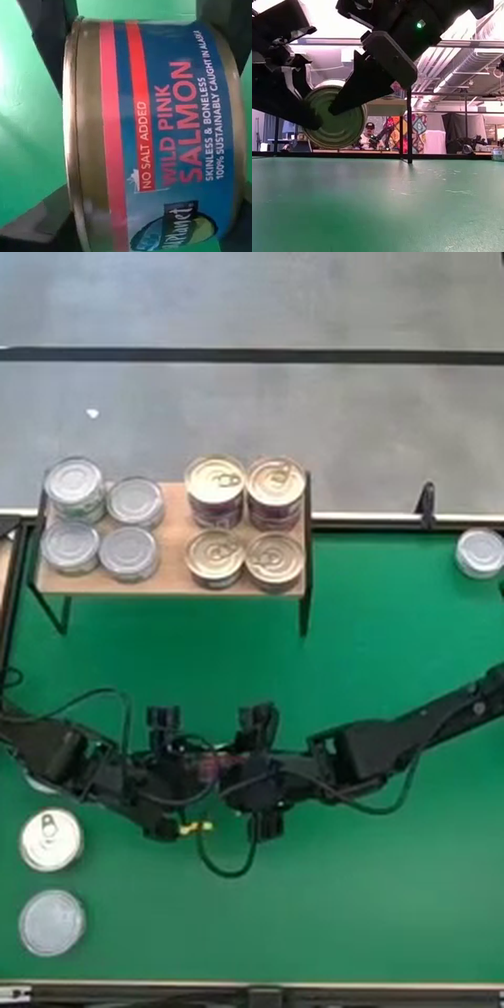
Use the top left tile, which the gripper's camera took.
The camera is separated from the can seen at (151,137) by 7 centimetres.
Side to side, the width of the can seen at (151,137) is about 4 centimetres.
